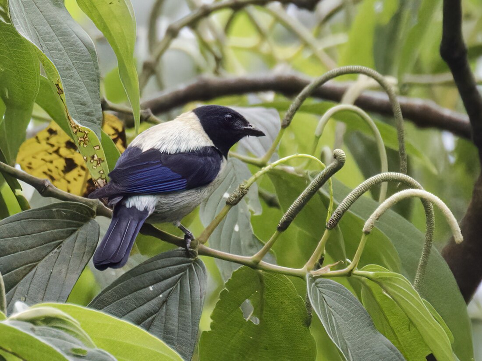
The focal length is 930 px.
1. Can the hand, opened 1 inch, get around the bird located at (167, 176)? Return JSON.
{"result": false}
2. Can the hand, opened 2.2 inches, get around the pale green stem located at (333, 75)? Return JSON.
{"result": false}
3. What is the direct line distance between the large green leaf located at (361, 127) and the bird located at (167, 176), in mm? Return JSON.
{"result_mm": 151}
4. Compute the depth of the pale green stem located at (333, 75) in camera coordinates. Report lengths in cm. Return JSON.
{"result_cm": 54.2}
